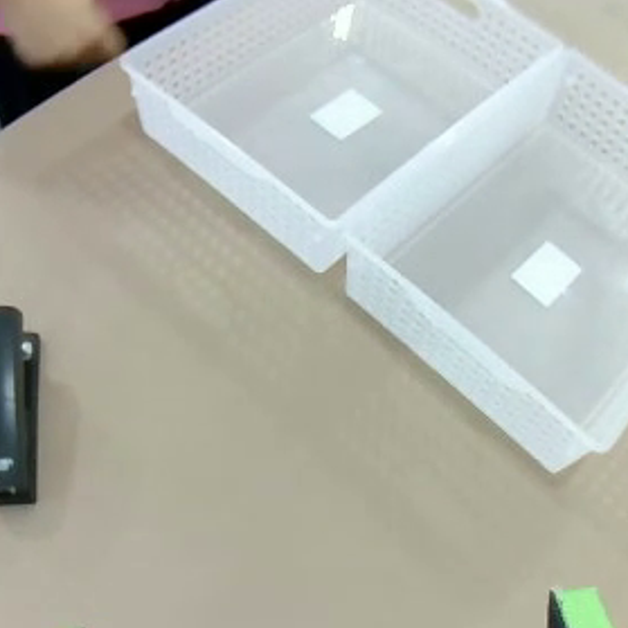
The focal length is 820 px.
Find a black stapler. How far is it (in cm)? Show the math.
Position in the image: (10, 352)
Endpoints: (6, 307), (6, 503)
Apparent size = 503 - 307 = 196 px
True size ≈ 12.0 cm
Depth = focal length × true size / apparent size = 820 × 12.0 / 196 = 50.2 cm
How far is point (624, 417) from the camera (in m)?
0.457
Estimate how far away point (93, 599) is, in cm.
47.4
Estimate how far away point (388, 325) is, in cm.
55.4
